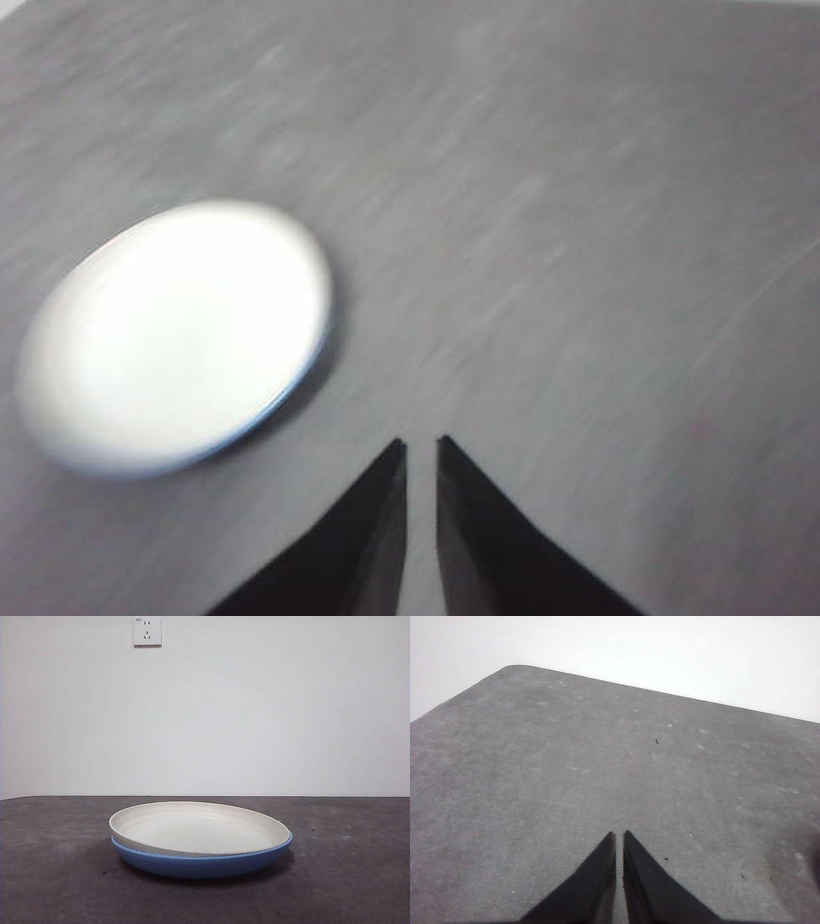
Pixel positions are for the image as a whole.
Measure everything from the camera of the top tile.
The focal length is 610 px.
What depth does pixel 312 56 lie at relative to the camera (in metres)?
0.695

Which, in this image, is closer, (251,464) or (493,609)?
(493,609)

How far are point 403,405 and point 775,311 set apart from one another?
0.270 metres

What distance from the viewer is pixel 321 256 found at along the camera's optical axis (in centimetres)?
50.8

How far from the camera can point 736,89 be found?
585 mm

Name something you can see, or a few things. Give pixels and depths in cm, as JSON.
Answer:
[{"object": "white plate", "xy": [178, 334], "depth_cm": 45.7}]

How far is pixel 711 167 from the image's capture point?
0.524 meters

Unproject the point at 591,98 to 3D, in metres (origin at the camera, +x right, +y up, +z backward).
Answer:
(0.178, 0.205, -0.599)

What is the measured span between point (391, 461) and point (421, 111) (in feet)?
1.816

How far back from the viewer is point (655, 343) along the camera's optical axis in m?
0.425

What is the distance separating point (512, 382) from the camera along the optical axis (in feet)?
1.370

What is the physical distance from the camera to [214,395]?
0.423 meters

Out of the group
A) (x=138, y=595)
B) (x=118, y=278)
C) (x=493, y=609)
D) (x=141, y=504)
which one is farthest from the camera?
(x=118, y=278)

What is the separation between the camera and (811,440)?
1.218ft

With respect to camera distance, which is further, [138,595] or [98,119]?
[98,119]

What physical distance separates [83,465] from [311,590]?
0.408m

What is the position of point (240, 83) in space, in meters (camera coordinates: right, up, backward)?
(-0.185, 0.246, -0.677)

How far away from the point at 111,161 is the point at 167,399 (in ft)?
1.017
